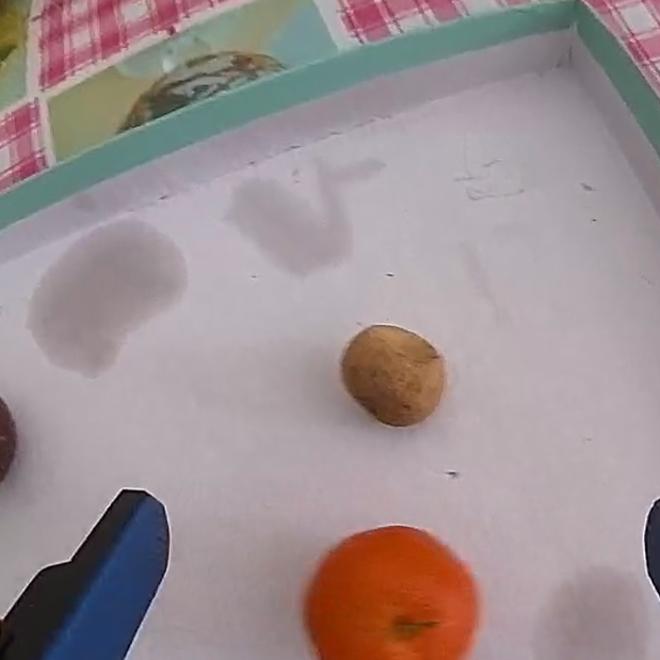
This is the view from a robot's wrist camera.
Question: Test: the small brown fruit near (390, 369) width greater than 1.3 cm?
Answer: Yes

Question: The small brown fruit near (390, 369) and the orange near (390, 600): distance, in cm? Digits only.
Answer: 5.5

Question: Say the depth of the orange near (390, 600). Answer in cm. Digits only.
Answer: 12.7

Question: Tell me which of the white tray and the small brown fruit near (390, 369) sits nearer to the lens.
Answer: small brown fruit

